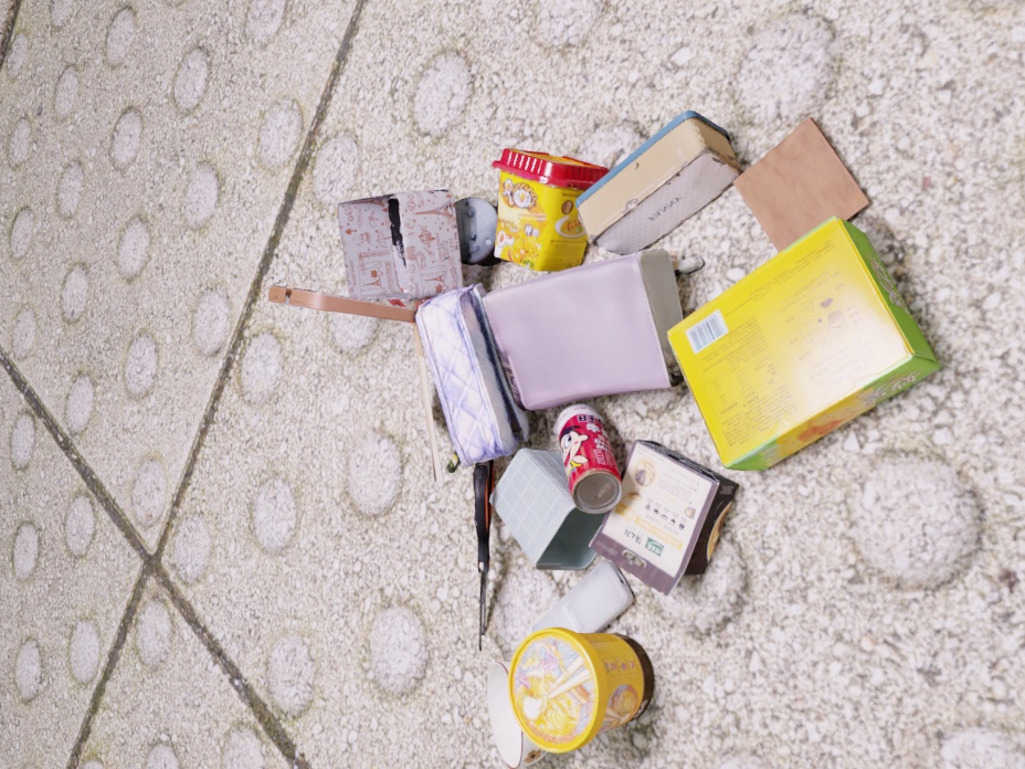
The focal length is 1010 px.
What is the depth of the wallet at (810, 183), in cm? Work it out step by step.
Edge pixels: (792, 131), (850, 218)
True size parallel to the image plane ≈ 10.4 cm
Size in pixels = √((850 − 792)² + (218 − 131)²) = 105 px
Depth = focal length × true size / size in pixels = 1010 × 10.4 / 105 = 100.0 cm
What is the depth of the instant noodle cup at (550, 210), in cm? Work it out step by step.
Edge pixels: (549, 154), (549, 271)
True size parallel to the image plane ≈ 13.5 cm
Size in pixels = 271 − 154 = 117 px
Depth = focal length × true size / size in pixels = 1010 × 13.5 / 117 = 116.5 cm
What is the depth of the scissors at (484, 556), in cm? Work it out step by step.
Edge pixels: (481, 463), (481, 646)
True size parallel to the image plane ≈ 21.1 cm
Size in pixels = 646 − 463 = 183 px
Depth = focal length × true size / size in pixels = 1010 × 21.1 / 183 = 116.5 cm
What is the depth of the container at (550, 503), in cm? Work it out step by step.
Edge pixels: (511, 459), (590, 565)
True size parallel to the image plane ≈ 14.5 cm
Size in pixels = √((590 − 511)² + (565 − 459)²) = 132 px
Depth = focal length × true size / size in pixels = 1010 × 14.5 / 132 = 110.9 cm
